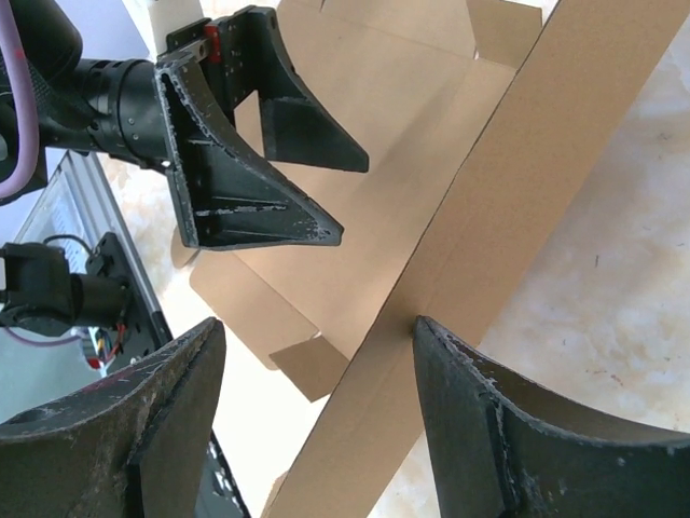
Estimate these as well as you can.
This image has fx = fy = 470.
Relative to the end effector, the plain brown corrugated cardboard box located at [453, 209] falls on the right.
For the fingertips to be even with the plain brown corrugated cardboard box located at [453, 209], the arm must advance 2.5 cm.
